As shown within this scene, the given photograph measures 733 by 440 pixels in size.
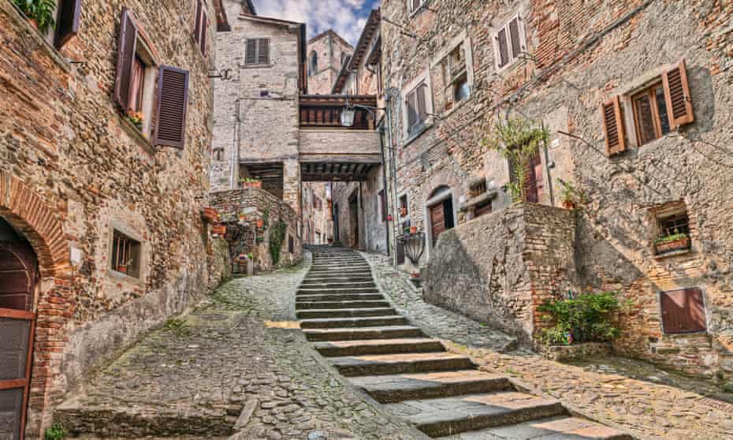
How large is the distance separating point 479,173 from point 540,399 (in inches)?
270

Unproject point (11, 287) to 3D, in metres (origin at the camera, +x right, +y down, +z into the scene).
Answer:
(-3.35, 0.63, 4.36)

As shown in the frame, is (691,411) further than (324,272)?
No

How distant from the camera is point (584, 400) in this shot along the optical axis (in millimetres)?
4992

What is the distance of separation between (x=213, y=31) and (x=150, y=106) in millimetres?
4530

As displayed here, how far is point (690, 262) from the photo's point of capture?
6305 millimetres

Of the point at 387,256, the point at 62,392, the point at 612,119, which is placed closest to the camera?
the point at 62,392

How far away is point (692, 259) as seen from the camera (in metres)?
6.29

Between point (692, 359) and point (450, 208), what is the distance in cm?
694

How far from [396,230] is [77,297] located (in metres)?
11.0

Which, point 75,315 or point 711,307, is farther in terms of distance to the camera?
point 711,307

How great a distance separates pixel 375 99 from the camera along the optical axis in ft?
60.0

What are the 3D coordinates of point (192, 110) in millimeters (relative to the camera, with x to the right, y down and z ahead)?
(-3375, -2135, 8992)

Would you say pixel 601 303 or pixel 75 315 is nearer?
pixel 75 315

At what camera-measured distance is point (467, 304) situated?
8.33 meters

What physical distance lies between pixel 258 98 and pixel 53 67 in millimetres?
14149

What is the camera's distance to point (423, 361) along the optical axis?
5.89 metres

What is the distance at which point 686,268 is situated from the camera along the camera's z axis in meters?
6.36

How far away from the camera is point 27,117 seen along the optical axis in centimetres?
428

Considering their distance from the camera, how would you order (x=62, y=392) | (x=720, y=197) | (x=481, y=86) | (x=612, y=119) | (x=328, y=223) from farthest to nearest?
(x=328, y=223) > (x=481, y=86) > (x=612, y=119) > (x=720, y=197) > (x=62, y=392)

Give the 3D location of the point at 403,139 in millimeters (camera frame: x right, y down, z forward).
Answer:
(1175, -2591, 14852)

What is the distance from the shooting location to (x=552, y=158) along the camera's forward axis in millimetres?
8891

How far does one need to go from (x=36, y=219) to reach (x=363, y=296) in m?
6.25
